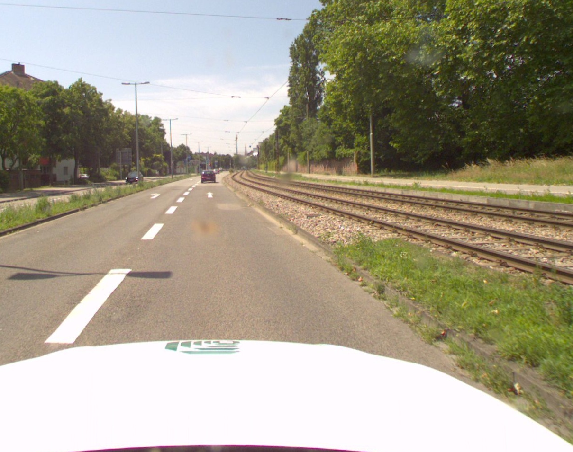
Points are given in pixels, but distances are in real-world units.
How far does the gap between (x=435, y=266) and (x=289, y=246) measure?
342 cm

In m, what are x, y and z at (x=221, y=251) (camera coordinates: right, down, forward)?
(-1.25, 0.46, 8.43)

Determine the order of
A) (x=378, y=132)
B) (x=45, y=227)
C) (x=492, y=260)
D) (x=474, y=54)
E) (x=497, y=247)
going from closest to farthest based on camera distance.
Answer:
1. (x=492, y=260)
2. (x=497, y=247)
3. (x=45, y=227)
4. (x=474, y=54)
5. (x=378, y=132)

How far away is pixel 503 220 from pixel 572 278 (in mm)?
5839

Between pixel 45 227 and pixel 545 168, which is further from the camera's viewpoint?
pixel 545 168

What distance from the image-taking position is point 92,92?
58.0 meters

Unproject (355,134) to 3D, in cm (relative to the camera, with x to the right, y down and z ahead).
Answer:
(649, -925, 4792)

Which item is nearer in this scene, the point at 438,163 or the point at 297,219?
the point at 297,219

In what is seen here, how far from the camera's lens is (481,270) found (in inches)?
232

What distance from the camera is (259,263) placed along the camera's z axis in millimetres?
7436

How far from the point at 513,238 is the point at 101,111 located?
59.8 metres

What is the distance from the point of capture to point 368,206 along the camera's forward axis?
51.2 feet

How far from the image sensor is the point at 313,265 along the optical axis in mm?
7365

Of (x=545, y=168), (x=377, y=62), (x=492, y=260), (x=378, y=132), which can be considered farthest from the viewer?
(x=378, y=132)

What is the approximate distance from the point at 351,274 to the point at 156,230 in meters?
6.23

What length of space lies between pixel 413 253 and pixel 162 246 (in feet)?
15.2

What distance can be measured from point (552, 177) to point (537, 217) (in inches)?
492

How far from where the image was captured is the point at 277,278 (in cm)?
657

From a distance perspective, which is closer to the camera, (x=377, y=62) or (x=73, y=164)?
(x=377, y=62)

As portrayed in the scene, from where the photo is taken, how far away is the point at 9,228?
35.8ft

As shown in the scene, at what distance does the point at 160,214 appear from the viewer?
15281 millimetres

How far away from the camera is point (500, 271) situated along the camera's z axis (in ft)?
19.1

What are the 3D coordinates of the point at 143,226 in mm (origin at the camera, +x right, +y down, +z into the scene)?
(-4050, 27, 12440)
